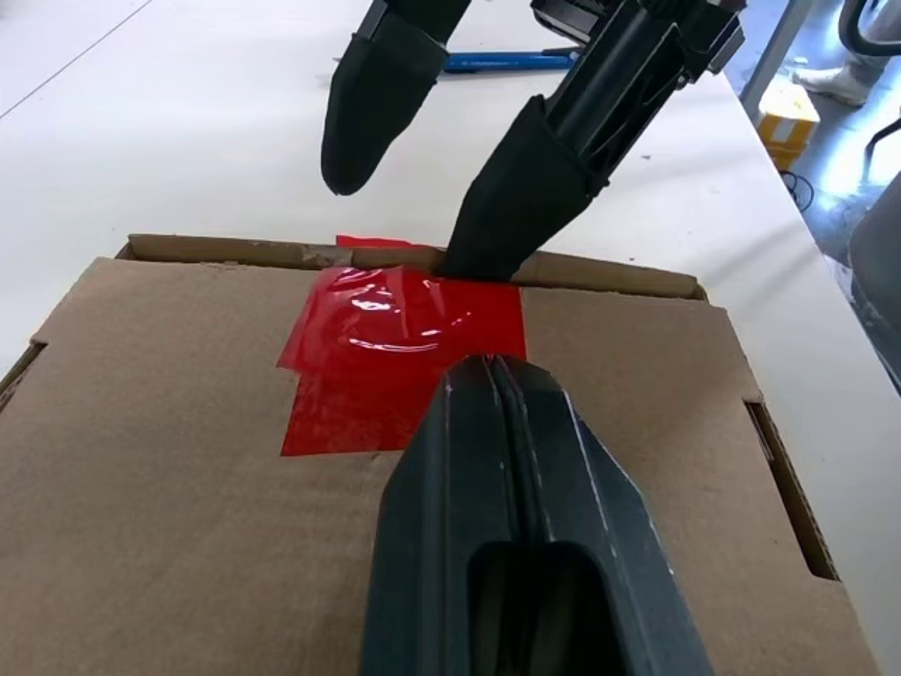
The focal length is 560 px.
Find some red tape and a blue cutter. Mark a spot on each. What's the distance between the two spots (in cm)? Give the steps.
Red tape: at (401, 358), depth ≈ 10.9 cm
Blue cutter: at (511, 59), depth ≈ 33.8 cm
Gap across the image ≈ 18.3 cm
Depth gap = 33.8 - 10.9 = 22.9 cm
Straight-line distance = √(gap across the image² + depth gap²) = √(18.3² + 22.9²) = 29.3 cm
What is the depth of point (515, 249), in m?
0.12
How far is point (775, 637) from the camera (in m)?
0.08
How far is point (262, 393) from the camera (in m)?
0.10
